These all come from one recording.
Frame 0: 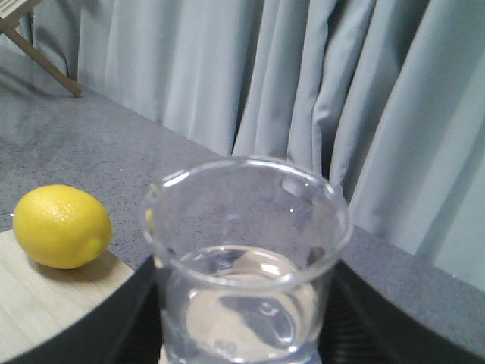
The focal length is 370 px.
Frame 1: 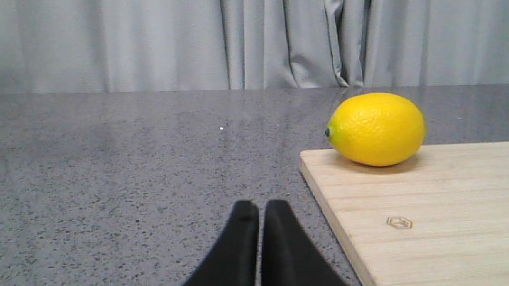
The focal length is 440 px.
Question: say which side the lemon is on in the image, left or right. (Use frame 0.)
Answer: left

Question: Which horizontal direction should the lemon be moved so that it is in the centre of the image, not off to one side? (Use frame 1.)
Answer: left

